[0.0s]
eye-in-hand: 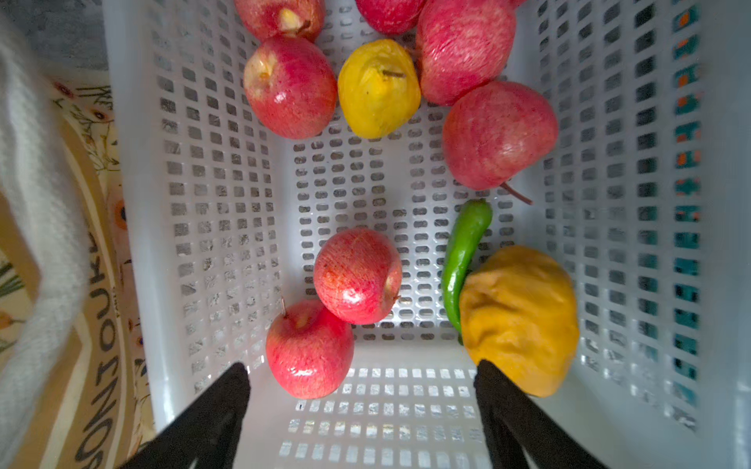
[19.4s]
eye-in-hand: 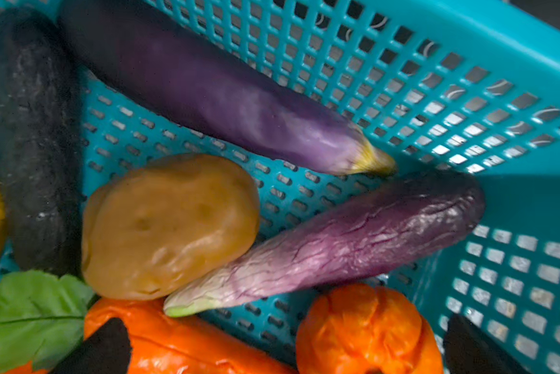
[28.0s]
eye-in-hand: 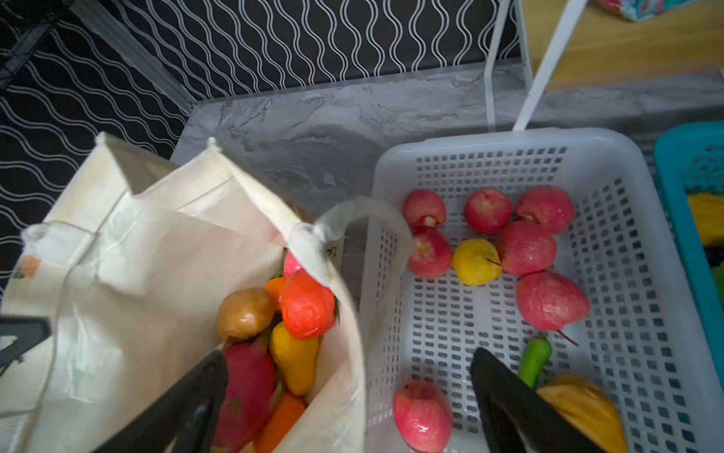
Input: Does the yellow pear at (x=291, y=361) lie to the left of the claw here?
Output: yes
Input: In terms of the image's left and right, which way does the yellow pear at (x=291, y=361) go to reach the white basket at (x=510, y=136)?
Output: right
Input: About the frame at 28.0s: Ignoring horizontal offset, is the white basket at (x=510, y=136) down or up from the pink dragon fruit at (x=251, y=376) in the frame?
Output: up
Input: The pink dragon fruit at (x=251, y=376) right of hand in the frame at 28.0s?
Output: no
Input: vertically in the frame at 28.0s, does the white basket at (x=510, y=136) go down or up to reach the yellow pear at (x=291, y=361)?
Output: down
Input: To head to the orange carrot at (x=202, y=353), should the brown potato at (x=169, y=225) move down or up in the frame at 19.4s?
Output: down
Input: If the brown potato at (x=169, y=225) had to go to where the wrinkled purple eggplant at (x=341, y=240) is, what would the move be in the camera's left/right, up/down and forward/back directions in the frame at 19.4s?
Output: 80 mm to the right / 12 mm down / 22 mm forward
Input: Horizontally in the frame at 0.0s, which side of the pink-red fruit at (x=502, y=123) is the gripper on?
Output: left
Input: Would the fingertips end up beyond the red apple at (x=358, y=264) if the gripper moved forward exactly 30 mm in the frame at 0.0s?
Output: no
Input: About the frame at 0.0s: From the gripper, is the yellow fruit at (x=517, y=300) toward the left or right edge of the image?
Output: right
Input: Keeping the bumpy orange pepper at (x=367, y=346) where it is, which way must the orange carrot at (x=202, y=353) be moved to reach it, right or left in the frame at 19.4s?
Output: right
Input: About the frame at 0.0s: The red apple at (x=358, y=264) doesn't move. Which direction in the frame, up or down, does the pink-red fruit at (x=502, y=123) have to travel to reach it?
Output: down
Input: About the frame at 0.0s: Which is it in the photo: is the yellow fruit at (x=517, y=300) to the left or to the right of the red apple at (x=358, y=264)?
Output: right
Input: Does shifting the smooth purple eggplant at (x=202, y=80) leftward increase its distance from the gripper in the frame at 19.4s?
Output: yes
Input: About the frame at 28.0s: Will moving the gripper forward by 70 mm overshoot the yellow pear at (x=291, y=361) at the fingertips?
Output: no
